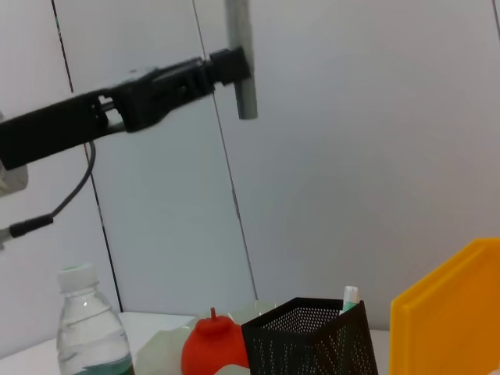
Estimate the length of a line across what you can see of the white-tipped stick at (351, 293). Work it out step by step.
Physical span ≈ 1.7 cm
Opposite edges: (349, 308), (353, 286)
Span in the image = √((353 - 349)² + (308 - 286)²) = 22 px
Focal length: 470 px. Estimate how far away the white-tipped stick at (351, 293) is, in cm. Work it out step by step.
Distance from the camera = focal length · physical span / span in the image = 470 · 1.7 / 22 = 36.3 cm
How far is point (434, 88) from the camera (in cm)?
51.0
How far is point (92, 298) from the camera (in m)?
0.412
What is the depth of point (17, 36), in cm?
91.0
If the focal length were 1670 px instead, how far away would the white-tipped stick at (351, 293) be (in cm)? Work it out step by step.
Distance from the camera = focal length · physical span / span in the image = 1670 · 1.7 / 22 = 129.0 cm
